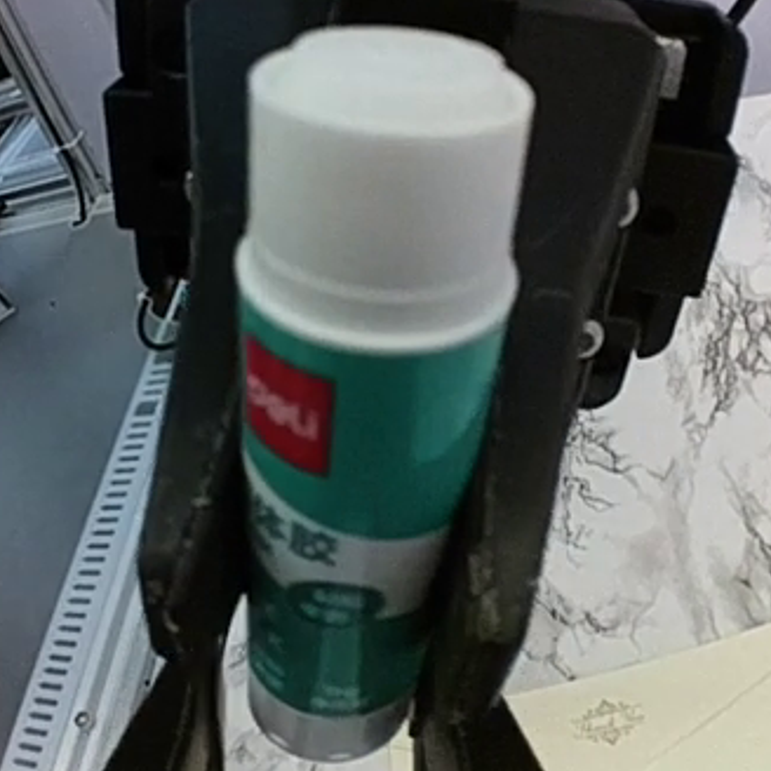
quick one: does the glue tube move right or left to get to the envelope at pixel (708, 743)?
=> right
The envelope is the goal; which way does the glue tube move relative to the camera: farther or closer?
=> farther
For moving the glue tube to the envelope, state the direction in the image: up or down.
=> down
